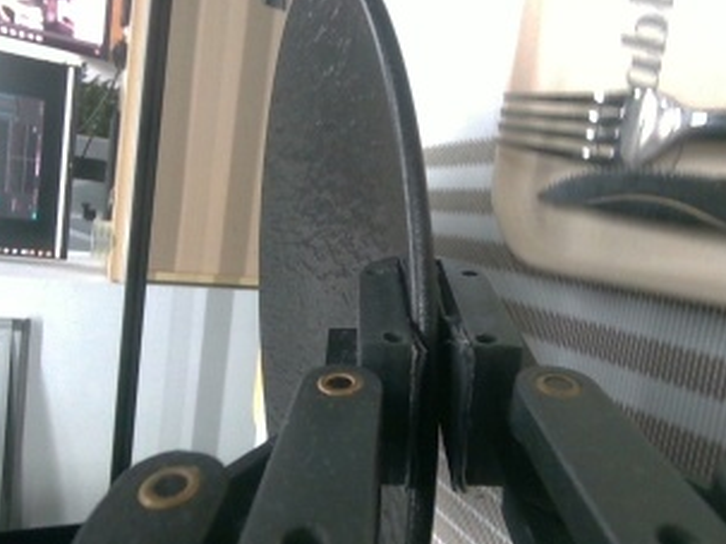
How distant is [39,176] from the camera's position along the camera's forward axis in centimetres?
157.9

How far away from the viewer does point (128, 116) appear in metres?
1.245

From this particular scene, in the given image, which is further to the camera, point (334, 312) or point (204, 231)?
point (204, 231)

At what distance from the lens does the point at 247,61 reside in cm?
145.4

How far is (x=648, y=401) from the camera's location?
15.6cm

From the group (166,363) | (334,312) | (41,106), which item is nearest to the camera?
(334,312)

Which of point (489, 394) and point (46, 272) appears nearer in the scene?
point (489, 394)

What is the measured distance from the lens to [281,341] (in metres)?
0.233

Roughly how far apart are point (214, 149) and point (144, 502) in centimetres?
149.1

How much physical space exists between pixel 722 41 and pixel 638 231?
0.182 ft

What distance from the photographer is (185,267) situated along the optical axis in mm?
1449

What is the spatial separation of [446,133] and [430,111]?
0.073 ft

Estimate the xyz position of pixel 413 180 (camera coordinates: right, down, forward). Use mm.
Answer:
(8, -15, 88)

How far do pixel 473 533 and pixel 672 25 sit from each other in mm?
196

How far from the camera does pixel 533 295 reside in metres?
0.201

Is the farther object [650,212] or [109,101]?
[109,101]

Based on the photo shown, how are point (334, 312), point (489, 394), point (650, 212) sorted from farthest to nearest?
point (334, 312) > point (650, 212) > point (489, 394)

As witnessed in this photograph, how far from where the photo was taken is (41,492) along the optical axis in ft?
4.340

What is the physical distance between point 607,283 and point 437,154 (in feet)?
0.395

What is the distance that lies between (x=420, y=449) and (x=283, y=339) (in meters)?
0.158

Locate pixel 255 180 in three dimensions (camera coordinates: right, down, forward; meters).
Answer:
(-0.312, -0.263, 1.499)

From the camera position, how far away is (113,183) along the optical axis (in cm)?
154.1

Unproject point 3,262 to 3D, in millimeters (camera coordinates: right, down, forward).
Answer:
(-1022, -27, 1459)
